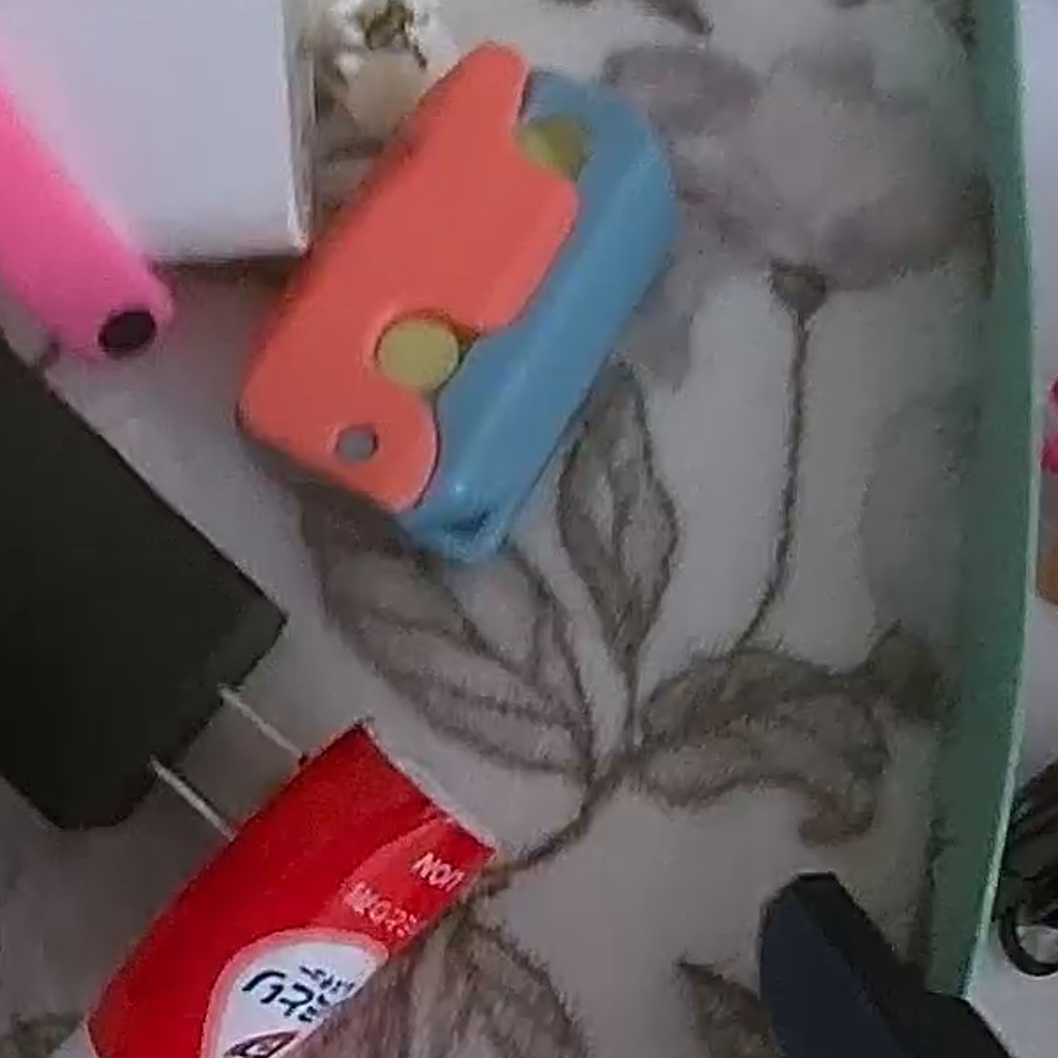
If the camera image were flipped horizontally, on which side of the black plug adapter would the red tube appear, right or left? left
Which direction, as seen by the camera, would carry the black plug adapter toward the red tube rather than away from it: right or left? right
